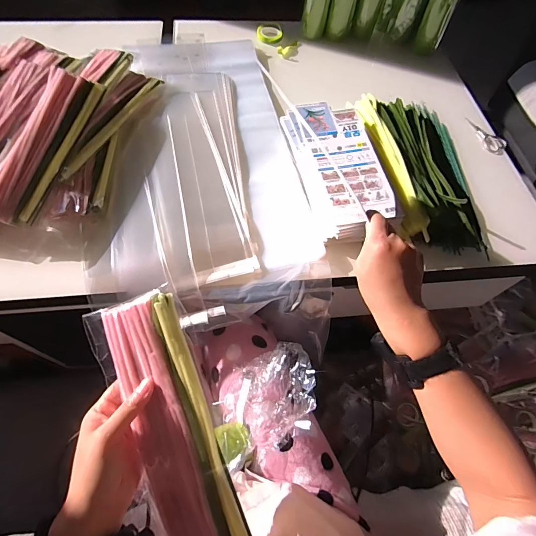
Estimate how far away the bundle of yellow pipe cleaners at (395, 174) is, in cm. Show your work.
Edges: (365, 94), (416, 234)
True size ≈ 26.5 cm
Size in the image = sqrt((416 - 365)^2 + (234 - 94)^2) = 149 px
Focal length ≈ 340 px
Distance from the camera = focal length * true size / size in the image = 340 * 26.5 / 149 = 60.5 cm
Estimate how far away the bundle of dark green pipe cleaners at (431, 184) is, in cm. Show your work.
Edges: (410, 104), (454, 252)
True size ≈ 28.6 cm
Size in the image = sqrt((454 - 410)^2 + (252 - 104)^2) = 154 px
Distance from the camera = focal length * true size / size in the image = 340 * 28.6 / 154 = 63.1 cm
